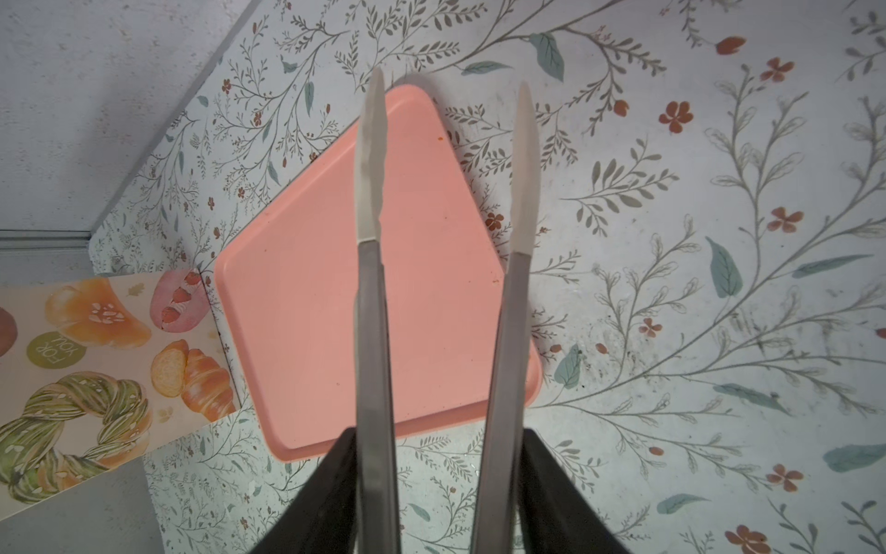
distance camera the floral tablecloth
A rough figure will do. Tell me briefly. The depth of the floral tablecloth is 19 cm.
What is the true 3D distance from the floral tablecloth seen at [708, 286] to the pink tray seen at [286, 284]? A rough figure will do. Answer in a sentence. A straight line from the floral tablecloth seen at [708, 286] to the pink tray seen at [286, 284] would be 39 cm long.
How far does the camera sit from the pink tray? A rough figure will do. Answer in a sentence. From the lens, the pink tray is about 37 cm away.
